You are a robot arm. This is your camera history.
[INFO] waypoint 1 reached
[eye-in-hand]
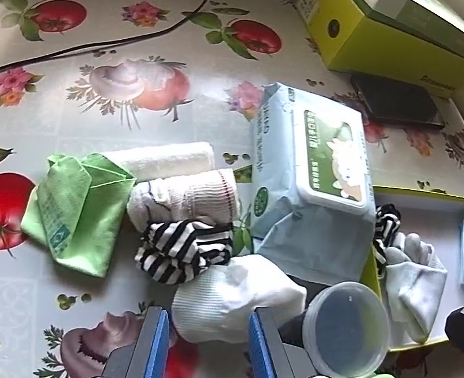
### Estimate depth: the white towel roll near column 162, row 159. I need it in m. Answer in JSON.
{"result_m": 0.267}

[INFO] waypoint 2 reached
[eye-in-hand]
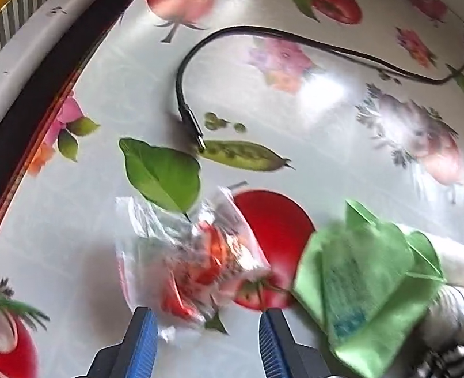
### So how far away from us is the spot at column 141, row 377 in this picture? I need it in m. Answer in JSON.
{"result_m": 0.086}

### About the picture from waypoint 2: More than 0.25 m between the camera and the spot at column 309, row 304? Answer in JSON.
{"result": false}

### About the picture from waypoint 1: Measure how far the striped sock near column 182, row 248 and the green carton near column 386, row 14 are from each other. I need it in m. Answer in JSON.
{"result_m": 0.356}

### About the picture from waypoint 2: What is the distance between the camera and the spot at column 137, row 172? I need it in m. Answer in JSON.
{"result_m": 0.186}

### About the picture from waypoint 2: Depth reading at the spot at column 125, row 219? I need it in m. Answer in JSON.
{"result_m": 0.160}

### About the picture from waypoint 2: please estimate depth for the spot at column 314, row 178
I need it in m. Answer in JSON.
{"result_m": 0.217}

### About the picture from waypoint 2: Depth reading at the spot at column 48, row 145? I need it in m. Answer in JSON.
{"result_m": 0.167}

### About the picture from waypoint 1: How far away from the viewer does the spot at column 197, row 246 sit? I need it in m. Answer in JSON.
{"result_m": 0.234}

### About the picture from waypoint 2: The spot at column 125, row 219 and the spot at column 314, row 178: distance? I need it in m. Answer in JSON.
{"result_m": 0.118}

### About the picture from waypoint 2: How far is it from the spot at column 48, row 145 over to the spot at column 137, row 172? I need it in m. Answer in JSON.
{"result_m": 0.050}

